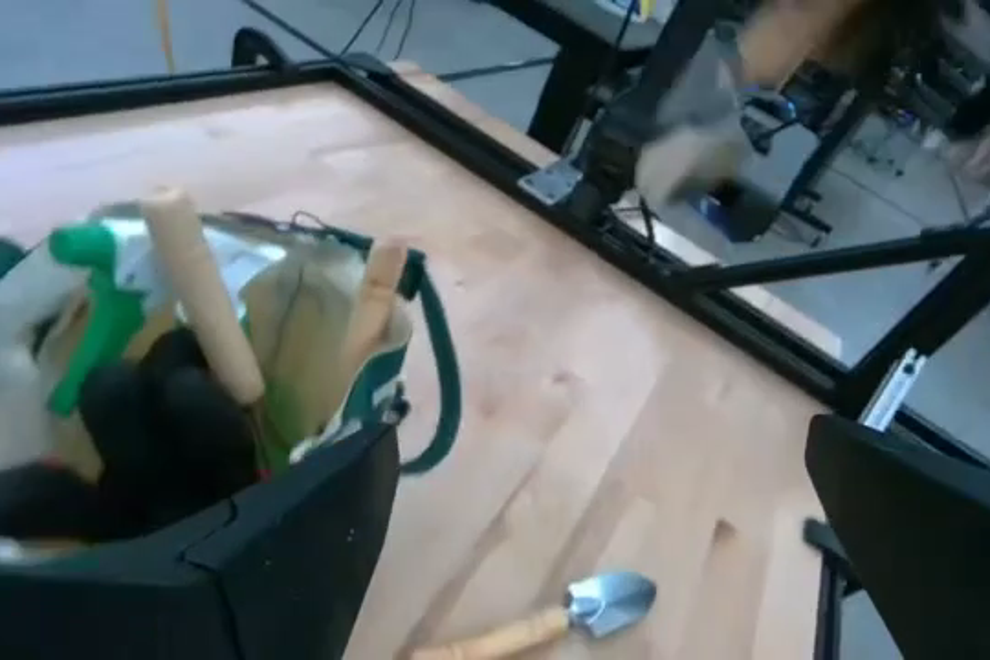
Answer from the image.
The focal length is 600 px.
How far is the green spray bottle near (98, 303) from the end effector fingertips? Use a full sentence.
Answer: The green spray bottle near (98, 303) is located 19.7 centimeters from the end effector's fingertips.
